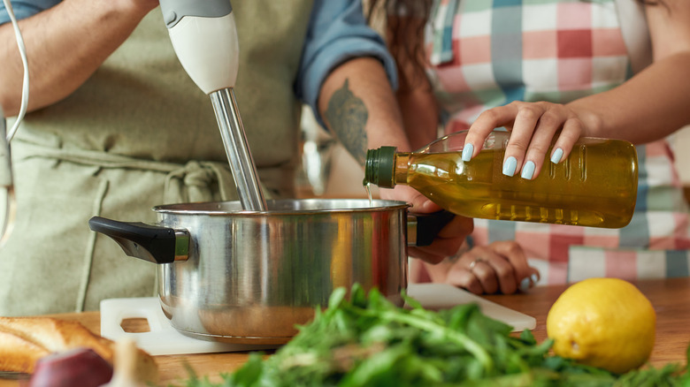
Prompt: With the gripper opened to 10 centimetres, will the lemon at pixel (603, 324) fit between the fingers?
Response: Yep

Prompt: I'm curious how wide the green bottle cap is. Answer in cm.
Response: Around 3.6 centimetres

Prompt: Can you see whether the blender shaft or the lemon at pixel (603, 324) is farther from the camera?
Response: The blender shaft

